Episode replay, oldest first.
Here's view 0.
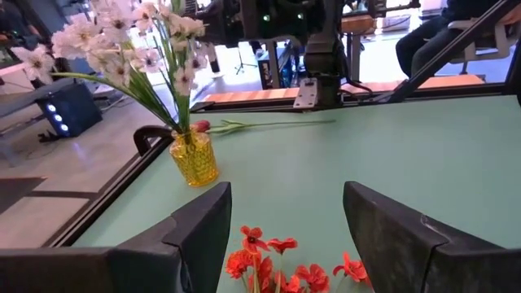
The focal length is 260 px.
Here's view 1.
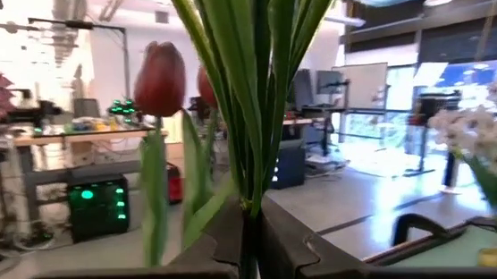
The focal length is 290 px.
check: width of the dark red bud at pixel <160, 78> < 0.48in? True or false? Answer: False
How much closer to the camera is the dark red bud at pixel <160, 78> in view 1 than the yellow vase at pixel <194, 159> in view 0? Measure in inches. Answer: 10.6in
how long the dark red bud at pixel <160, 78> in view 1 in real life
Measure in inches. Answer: 1.8in
